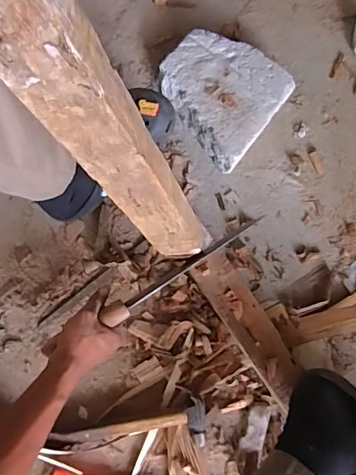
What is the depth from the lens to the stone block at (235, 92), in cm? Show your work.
Edges: (166, 56), (263, 131)
Physical size across the line of sight ≈ 21.0 cm
Size in the image = √((263 - 166)² + (131 - 56)²) = 123 px
Focal length ≈ 450 px
Depth = focal length · physical size / size in the image = 450 · 21.0 / 123 = 76.8 cm
